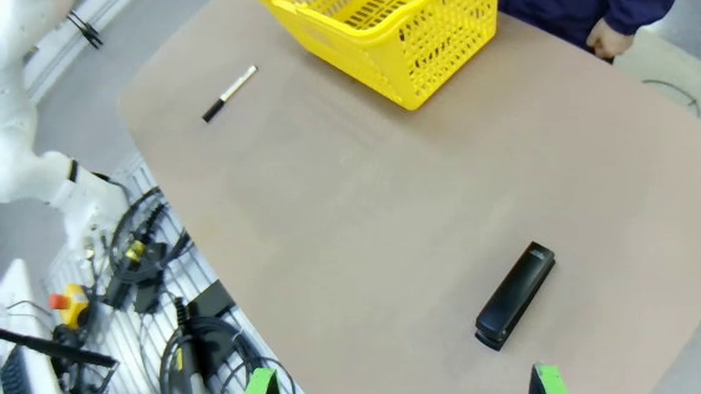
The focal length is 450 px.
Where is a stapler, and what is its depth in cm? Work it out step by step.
Position in the image: (514, 294)
Edge pixels: (483, 341), (546, 247)
Size in the image = √((546 - 483)² + (341 - 247)²) = 113 px
True size ≈ 11.7 cm
Distance from the camera = focal length × true size / size in the image = 450 × 11.7 / 113 = 46.6 cm
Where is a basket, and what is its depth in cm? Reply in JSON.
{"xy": [424, 14], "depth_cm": 48.1}
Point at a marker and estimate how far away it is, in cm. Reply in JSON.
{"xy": [231, 92], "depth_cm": 83.2}
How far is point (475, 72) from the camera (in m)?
0.613
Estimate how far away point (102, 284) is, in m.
0.788
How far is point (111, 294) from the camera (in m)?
0.731
